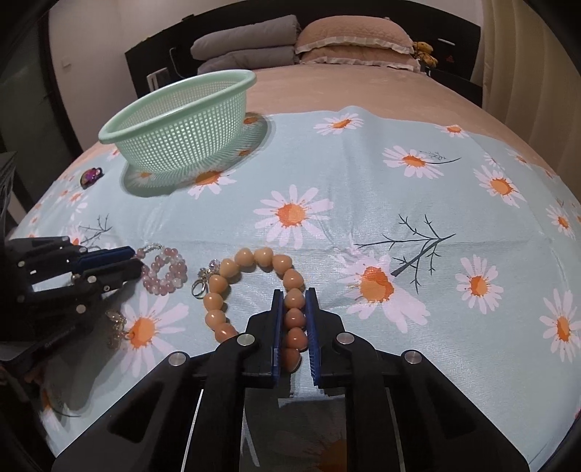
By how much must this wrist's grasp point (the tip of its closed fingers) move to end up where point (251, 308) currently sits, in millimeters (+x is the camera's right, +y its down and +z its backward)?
(-22, 0, 12)

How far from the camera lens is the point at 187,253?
14.5 cm

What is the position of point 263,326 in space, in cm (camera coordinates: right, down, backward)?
(-1.1, 3.6, -8.9)

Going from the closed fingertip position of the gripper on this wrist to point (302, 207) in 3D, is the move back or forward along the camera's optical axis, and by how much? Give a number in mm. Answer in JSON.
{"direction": "forward", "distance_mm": 28}

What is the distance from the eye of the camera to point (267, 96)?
0.380 metres

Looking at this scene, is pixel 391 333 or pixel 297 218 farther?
pixel 297 218

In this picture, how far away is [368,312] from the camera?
10.9 cm

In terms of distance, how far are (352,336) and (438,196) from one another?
5.33 inches

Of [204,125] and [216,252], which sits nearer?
[216,252]

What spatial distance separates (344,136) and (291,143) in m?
0.056

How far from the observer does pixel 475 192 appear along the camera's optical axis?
0.144 metres

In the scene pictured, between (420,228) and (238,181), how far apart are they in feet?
0.494

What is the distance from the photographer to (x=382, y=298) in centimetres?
11.2

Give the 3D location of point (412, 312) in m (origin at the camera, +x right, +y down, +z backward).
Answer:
(0.067, 0.039, -0.104)

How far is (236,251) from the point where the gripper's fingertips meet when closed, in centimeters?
4.8

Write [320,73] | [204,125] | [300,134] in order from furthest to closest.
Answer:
[320,73] → [300,134] → [204,125]

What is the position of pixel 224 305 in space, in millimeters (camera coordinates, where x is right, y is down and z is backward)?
(-37, 36, -119)

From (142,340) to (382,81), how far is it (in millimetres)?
729

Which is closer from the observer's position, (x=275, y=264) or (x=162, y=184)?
(x=275, y=264)

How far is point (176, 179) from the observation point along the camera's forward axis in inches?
8.22

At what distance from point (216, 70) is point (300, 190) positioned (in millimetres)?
1307

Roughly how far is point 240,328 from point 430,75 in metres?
1.461

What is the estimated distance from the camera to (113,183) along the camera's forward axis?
22.6cm

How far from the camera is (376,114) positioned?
0.268 metres

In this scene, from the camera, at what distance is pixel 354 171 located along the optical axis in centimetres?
17.3

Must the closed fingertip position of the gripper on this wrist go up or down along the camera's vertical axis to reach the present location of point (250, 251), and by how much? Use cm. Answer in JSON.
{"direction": "up", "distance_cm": 3.1}

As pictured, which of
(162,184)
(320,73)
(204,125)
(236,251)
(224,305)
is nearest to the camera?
(224,305)
